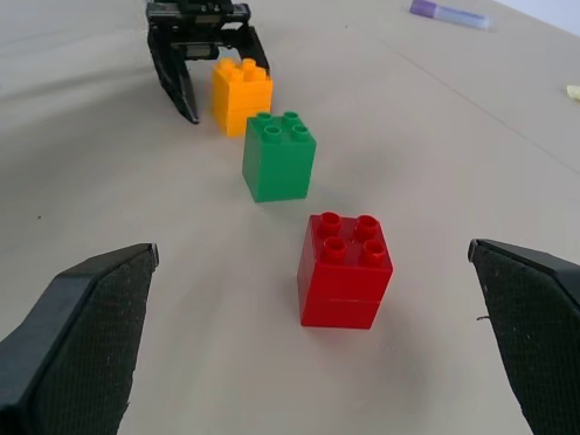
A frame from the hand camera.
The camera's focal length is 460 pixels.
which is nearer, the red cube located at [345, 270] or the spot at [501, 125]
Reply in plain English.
The red cube located at [345, 270] sits closer.
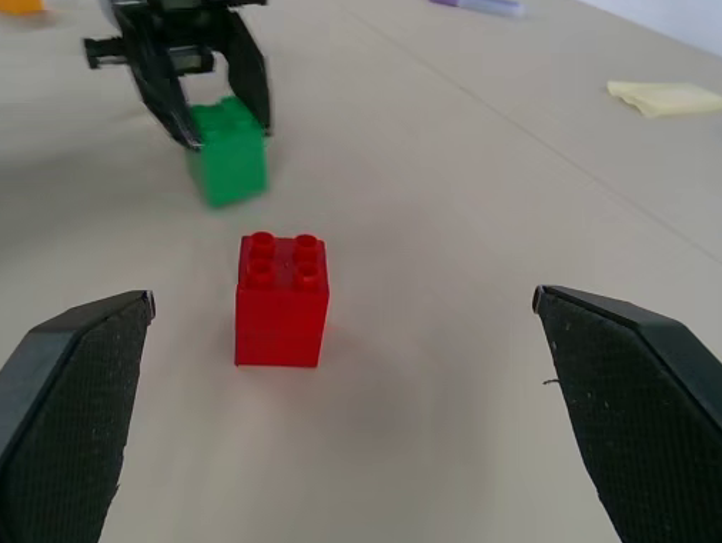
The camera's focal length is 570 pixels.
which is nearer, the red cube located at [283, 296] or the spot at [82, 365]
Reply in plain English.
The spot at [82, 365] sits closer.
